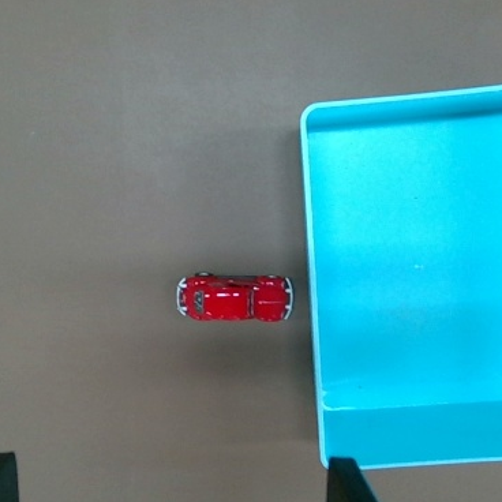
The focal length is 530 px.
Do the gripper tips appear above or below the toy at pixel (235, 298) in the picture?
below
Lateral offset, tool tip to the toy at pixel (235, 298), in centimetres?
right by 3.6 centimetres
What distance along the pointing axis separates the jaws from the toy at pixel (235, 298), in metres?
0.348 metres
